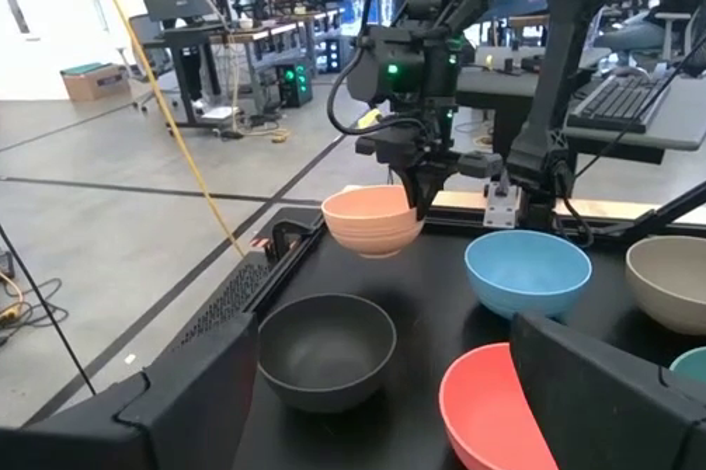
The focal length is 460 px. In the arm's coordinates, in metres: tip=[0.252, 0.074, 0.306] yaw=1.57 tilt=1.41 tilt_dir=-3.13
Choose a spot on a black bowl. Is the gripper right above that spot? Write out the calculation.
Black bowl: at (324, 348)
Where the gripper would land: below the image
Gap right in the image ≈ -0.060 m
Gap up in the image ≈ 0.328 m
Image right, in the arm's axes = (cos(yaw), sin(yaw)) = (cos(1.57), sin(1.57)) = (0.001, 1.000)
Image up, in the arm's axes = (-sin(yaw), cos(yaw)) = (-1.000, 0.001)
Move = gap right · image right + gap up · image up = -0.060 · (0.001, 1.000) + 0.328 · (-1.000, 0.001) = (-0.328, -0.060) m
New position = tip + move = (0.252, 0.074) + (-0.328, -0.060) = (-0.076, 0.014) m
Length of the move = √((-0.328)² + (-0.060)²) = 0.333 m
Lined up (within 0.02 m)? 0.333 ≥ 0.02, so no
